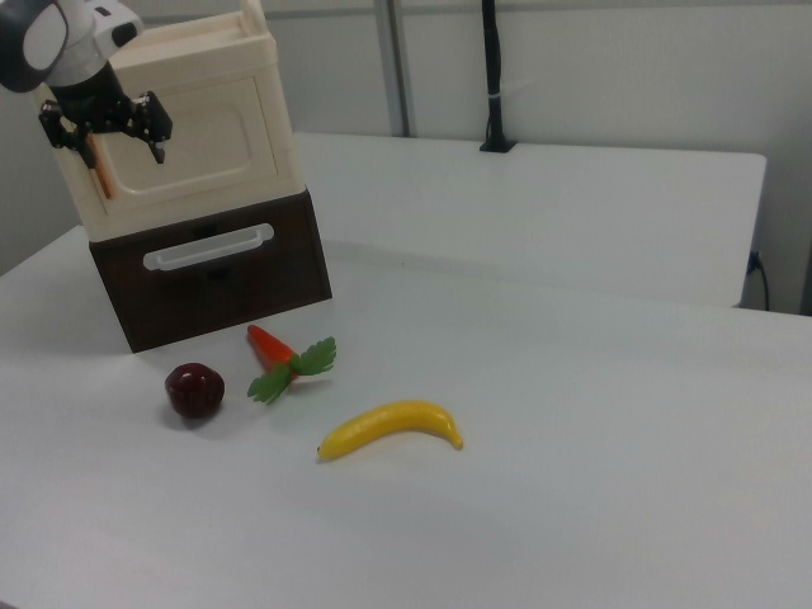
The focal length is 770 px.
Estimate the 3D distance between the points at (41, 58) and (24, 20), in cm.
3.8
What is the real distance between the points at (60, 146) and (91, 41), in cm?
19.2
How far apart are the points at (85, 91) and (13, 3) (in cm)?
16.4
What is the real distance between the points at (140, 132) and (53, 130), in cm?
10.6
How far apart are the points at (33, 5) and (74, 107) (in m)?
0.174
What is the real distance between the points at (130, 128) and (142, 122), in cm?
2.5
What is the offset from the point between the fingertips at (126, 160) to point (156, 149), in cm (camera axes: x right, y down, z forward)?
4.9, -1.0, -2.5
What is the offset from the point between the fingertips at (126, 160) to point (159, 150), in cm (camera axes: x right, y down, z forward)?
5.2, -0.9, -2.3
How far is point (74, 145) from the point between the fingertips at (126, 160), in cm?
6.9
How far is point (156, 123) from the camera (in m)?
0.966
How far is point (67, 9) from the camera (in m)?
0.809
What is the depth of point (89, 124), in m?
0.952
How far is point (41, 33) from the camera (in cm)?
75.1
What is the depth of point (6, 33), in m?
0.720
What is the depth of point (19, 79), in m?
0.749
